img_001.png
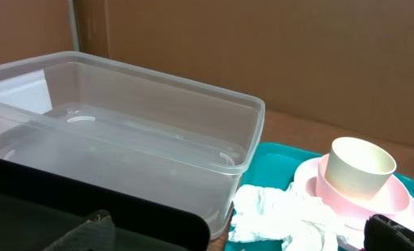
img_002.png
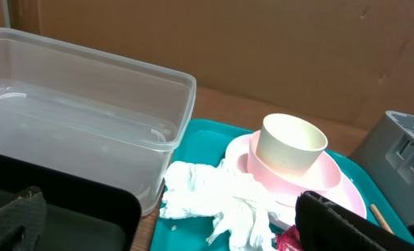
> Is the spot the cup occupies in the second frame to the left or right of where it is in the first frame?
left
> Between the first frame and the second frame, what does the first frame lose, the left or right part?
right
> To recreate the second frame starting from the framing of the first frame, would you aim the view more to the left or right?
right
